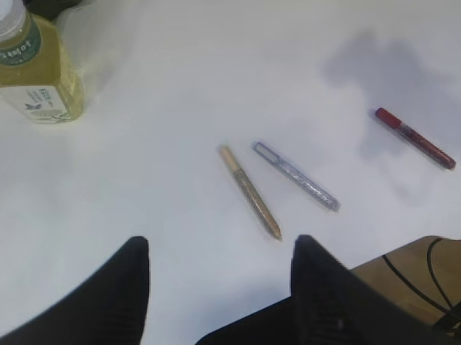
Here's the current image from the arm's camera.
If the image centre were the origin and the x-axis pointed right, would the bottle at pixel column 22, row 58's x value be positive or negative?
1: negative 2: positive
-> 1: negative
If the bottle at pixel column 22, row 58 had to be moved to sit on the centre marker, should it go right or left?
1: left 2: right
-> 2: right
